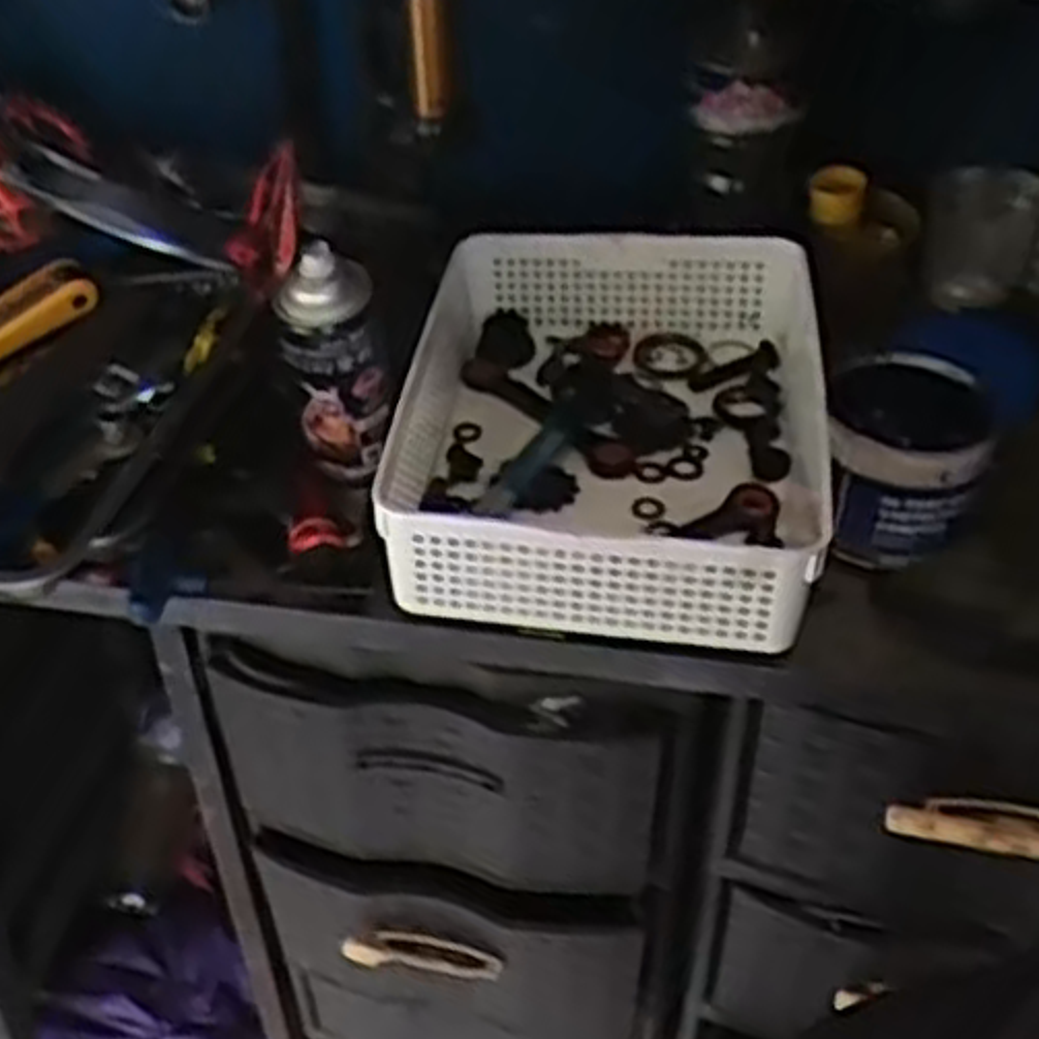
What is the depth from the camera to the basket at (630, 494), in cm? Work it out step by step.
Edge pixels: (375, 474), (830, 471)
Actual size across the view ≈ 29.4 cm
Apparent size = √((830 − 375)² + (474 − 471)²) = 455 px
Focal length ≈ 1290 px
Distance = focal length × actual size ÷ apparent size = 1290 × 29.4 ÷ 455 = 83.4 cm
